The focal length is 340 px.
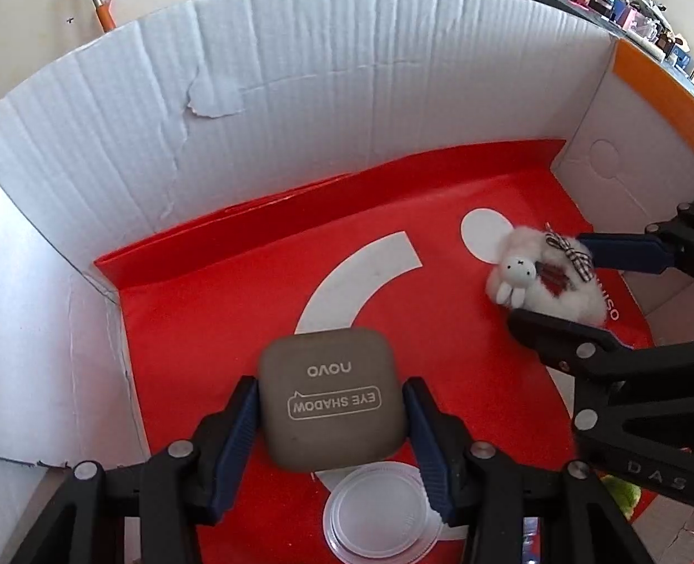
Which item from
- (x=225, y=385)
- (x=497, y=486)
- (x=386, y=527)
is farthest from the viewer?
(x=225, y=385)

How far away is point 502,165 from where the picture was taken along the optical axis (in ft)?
0.544

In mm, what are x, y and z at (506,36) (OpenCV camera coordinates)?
(65, -99, 99)

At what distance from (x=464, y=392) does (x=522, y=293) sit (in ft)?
0.158

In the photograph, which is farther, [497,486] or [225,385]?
[225,385]

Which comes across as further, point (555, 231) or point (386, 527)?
point (555, 231)

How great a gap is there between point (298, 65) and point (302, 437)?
0.380ft

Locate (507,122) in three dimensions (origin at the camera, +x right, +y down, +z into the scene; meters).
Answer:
(0.079, -0.079, 0.141)

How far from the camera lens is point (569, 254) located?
0.135m

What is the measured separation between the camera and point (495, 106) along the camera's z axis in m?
0.130

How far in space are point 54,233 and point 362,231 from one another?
129mm

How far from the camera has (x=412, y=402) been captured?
0.100 m

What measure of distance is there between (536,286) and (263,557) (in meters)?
0.152

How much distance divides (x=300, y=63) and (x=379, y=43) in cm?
2.8

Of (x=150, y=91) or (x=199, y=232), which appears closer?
(x=150, y=91)

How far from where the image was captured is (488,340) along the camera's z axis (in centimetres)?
13.4

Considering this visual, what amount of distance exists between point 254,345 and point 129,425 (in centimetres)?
6.2

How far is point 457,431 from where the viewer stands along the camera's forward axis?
0.272 feet

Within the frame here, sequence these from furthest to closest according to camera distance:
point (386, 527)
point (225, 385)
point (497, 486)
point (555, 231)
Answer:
point (555, 231), point (225, 385), point (386, 527), point (497, 486)

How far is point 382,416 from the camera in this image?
10.0 cm

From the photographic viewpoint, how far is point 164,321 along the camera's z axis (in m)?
0.128

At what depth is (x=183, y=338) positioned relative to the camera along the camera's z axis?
0.412ft

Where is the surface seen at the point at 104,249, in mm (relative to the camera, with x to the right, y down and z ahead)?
(-94, -14, 108)
